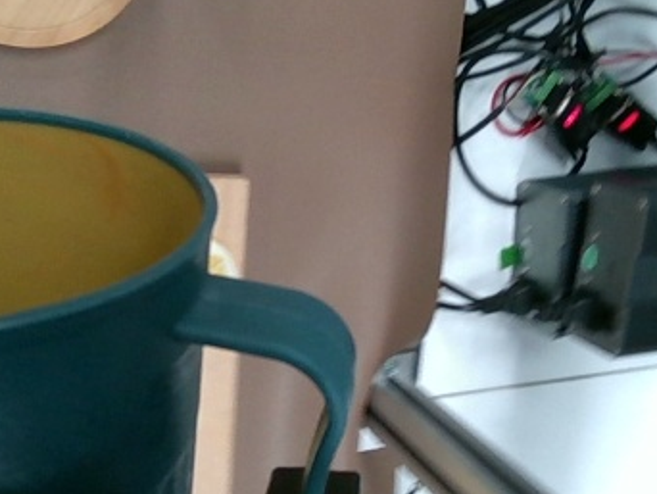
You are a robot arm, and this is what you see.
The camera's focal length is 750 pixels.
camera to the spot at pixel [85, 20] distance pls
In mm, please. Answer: Somewhere near 418 mm.
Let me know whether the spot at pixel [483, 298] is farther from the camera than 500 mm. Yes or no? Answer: yes
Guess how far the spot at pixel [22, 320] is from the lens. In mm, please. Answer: Close to 92 mm.
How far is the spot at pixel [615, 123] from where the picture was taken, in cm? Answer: Somewhere near 60.4 cm.
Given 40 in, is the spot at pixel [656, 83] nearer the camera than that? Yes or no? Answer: yes
